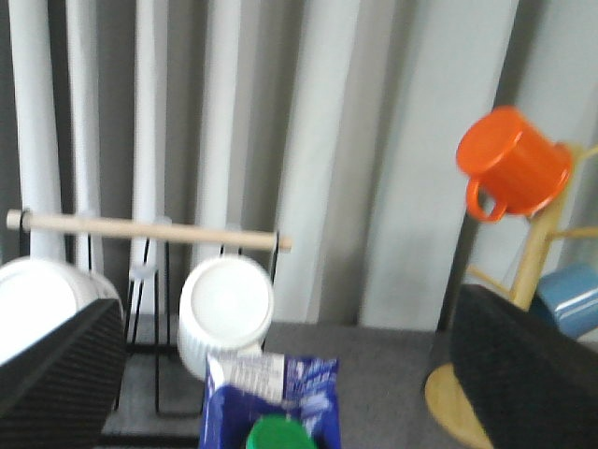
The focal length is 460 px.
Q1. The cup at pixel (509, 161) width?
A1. It measures about 9.8 cm.

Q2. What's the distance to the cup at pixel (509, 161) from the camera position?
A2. It's about 39.7 cm away.

